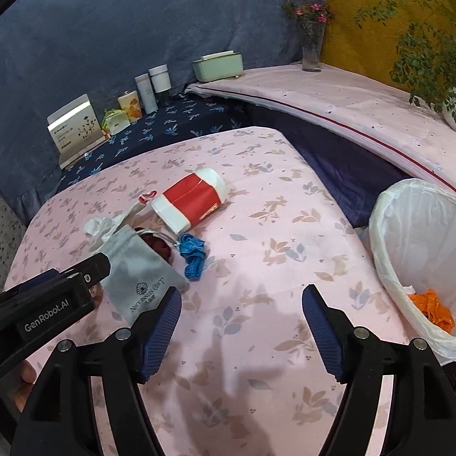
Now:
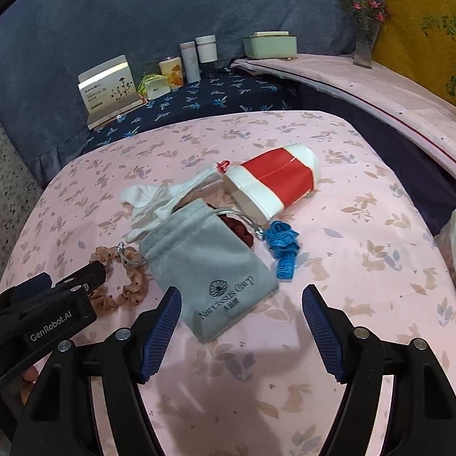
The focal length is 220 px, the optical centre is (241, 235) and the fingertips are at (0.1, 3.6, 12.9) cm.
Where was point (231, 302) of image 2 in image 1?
[150, 298]
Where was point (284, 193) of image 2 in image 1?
[190, 211]
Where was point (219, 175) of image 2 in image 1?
[141, 204]
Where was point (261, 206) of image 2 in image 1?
[171, 224]
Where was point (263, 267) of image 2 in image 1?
[172, 270]
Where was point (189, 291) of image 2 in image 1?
[123, 293]
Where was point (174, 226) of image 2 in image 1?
[110, 247]
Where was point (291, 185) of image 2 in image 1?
[196, 203]
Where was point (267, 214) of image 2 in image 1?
[175, 230]
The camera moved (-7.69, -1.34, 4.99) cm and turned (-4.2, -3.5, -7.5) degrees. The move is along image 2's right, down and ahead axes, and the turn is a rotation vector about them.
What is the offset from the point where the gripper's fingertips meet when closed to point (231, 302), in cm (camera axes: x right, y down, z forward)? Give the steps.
Match in image 1: (150, 298)
Lens distortion: too large to triangulate
Depth by eye ≈ 15.7 cm
Right of the camera ≈ -0.8 cm
Down from the camera ≈ 5.0 cm
From the fingertips = (right, down, depth) − fingertips = (-0.8, 5.0, 15.7) − (0.1, 3.6, 12.9) = (-0.9, 1.4, 2.8) cm
Between the fingers? no
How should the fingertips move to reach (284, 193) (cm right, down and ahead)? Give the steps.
Match in image 1: (190, 211)
Lens distortion: small
With the camera's turn undone = (190, 211) rotated by (4.2, 3.5, 7.5) degrees = (208, 189)
Disparity in x = 208 − 284 = -76 px
Pixels from centre = 208 − 241 = -33 px
Depth = (focal length × move right − pixels from centre × move ahead) ÷ disparity = (220 × (-7.69) − (-33) × 4.99) ÷ (-76) = (-1691.8 − (-164.67)) ÷ (-76) = -1527.13 ÷ (-76) = 20.1 cm
Right of the camera = (x − centre x) × depth ÷ focal length = (284 − 241) × 20.1 ÷ 220 = 3.9 cm
Down from the camera = (y − centre y) × depth ÷ focal length = (193 − 235) × 20.1 ÷ 220 = -3.8 cm
From the fingertips = (right, down, depth) − fingertips = (3.9, -3.8, 20.1) − (0.1, 3.6, 12.9) = (3.8, -7.4, 7.2) cm
Between the fingers? no
